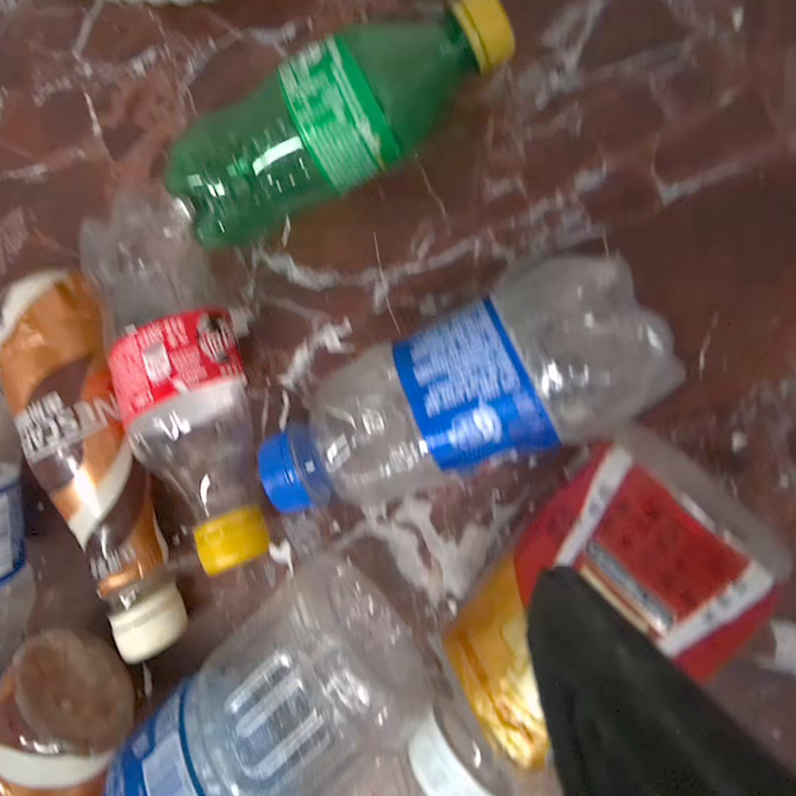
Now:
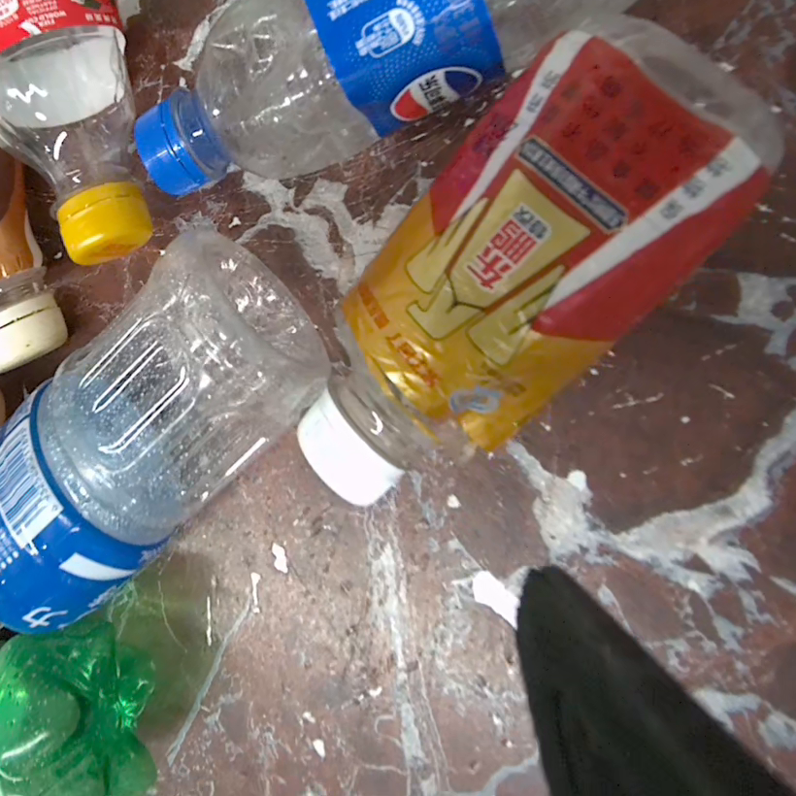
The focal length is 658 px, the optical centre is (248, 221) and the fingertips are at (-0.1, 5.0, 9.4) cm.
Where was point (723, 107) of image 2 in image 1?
[740, 533]
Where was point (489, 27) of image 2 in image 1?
[550, 425]
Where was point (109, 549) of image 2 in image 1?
out of view
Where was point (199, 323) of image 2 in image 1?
[330, 665]
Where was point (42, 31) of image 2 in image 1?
[188, 388]
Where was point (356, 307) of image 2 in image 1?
[458, 654]
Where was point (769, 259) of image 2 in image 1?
[795, 611]
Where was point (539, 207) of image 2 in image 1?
[606, 601]
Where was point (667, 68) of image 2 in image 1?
[694, 498]
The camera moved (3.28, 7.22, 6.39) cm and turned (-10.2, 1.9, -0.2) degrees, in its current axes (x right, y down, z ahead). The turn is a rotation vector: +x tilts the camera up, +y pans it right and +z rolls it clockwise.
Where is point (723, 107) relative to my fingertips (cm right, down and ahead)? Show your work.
Same point in image 1: (740, 533)
Lens distortion: small, but non-square pixels can throw off triangulation
Estimated depth ≈ 14.0 cm
Right of the camera ≈ 10.2 cm
Down from the camera ≈ -2.3 cm
From the fingertips = (right, down, depth) − fingertips = (10.2, -2.3, 14.0) − (-0.1, 5.0, 9.4) = (10.3, -7.3, 4.6) cm
Would closing now pinch that exact spot? no
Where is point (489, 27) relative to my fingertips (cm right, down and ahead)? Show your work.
Same point in image 1: (550, 425)
Lens distortion: small, but non-square pixels can throw off triangulation
Estimated depth ≈ 17.0 cm
Right of the camera ≈ 6.3 cm
Down from the camera ≈ -4.7 cm
From the fingertips = (right, down, depth) − fingertips = (6.3, -4.7, 17.0) − (-0.1, 5.0, 9.4) = (6.4, -9.7, 7.6) cm
Would closing now pinch that exact spot? no
